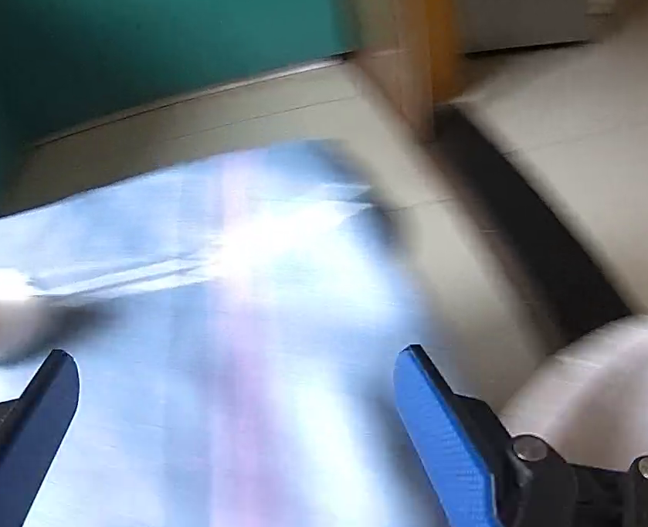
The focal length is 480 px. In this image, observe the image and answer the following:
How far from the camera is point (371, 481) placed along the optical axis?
6.84 inches

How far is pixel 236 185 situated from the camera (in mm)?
315

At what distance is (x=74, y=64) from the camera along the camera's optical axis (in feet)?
4.54

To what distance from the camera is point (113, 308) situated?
0.27 metres

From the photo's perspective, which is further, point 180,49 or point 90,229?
point 180,49

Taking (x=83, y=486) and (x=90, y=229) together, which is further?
(x=90, y=229)

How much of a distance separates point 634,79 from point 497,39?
55.8 centimetres

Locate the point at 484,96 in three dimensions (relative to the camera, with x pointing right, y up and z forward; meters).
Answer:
(0.523, 0.509, 1.379)

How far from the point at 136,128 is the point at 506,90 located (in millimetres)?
1258

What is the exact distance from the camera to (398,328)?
21.8cm

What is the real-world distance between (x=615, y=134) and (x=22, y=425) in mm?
1478

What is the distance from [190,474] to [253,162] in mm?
212

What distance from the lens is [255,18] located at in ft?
4.79

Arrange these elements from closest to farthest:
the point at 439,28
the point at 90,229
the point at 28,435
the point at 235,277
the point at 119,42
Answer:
the point at 28,435
the point at 235,277
the point at 90,229
the point at 439,28
the point at 119,42

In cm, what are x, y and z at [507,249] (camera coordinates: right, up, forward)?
(37.7, 2.2, 92.1)

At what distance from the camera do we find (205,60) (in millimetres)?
1521

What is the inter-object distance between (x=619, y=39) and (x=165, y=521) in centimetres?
233.1

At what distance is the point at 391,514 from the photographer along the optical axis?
0.16 metres

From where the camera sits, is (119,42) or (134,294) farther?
(119,42)

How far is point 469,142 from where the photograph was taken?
1198mm

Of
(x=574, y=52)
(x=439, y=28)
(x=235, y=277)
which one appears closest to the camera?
(x=235, y=277)

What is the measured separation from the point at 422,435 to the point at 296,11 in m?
1.65

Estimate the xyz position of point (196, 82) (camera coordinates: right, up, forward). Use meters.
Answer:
(-0.442, 0.647, 1.568)
